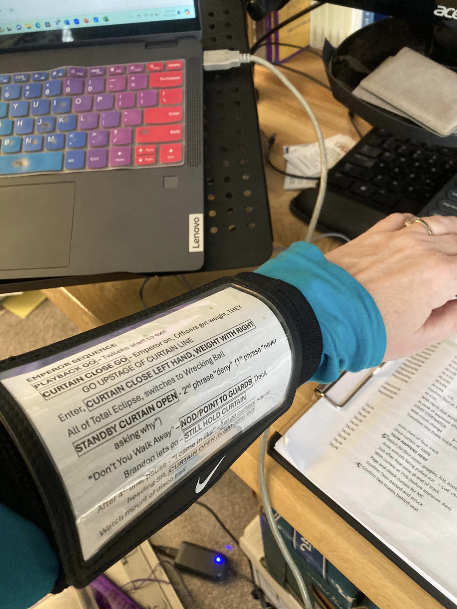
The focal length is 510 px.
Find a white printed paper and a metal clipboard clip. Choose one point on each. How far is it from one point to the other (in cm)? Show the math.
White printed paper: pixel (312, 158), depth ≈ 54.0 cm
Metal clipboard clip: pixel (356, 390), depth ≈ 38.9 cm
Difference in the image plane ≈ 21.9 cm
Depth difference = 54.0 - 38.9 = 15.1 cm
Total distance = √(difference in the image plane² + depth difference²) = √(21.9² + 15.1²) = 26.6 cm
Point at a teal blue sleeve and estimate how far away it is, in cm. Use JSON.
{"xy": [334, 309], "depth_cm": 35.0}
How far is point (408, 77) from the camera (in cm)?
43.7
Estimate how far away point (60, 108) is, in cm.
44.9
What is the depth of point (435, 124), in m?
0.409
